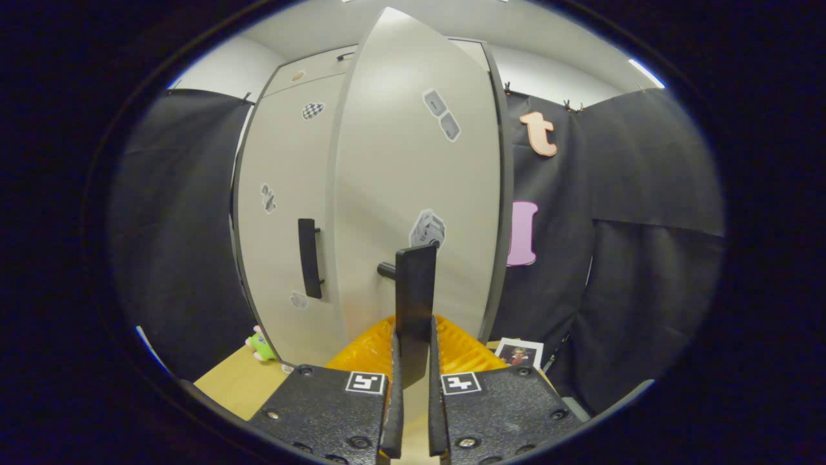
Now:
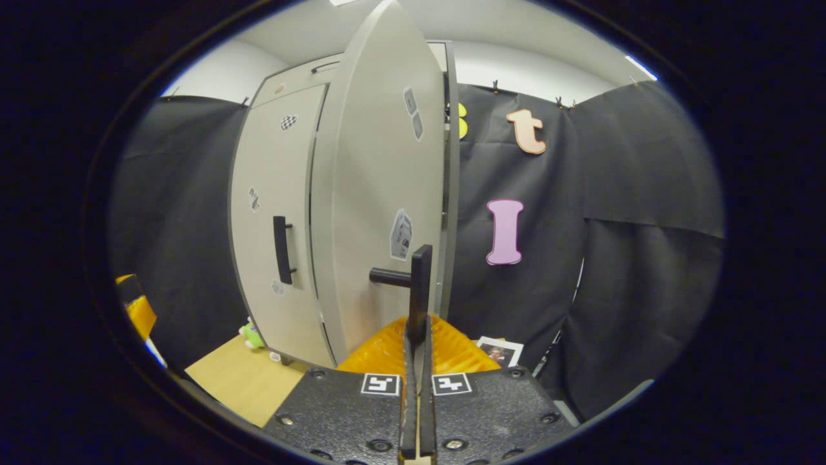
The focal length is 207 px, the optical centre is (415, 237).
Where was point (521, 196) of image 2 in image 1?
[535, 197]
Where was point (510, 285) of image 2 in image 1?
[524, 286]
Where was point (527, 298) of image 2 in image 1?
[540, 298]
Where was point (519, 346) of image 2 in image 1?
[539, 345]
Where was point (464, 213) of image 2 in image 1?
hidden
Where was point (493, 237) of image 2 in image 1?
[511, 238]
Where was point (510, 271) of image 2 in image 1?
[524, 272]
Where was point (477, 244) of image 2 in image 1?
hidden
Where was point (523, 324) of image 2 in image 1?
[535, 323]
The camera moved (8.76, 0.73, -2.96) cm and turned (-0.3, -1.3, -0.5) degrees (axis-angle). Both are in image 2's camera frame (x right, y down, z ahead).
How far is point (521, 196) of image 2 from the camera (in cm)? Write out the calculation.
In image 1: (535, 197)
Lens distortion: too large to triangulate
Estimated depth: about 82.1 cm
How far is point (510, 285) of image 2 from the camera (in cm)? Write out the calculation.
In image 1: (524, 286)
Lens distortion: too large to triangulate
Estimated depth: about 88.3 cm
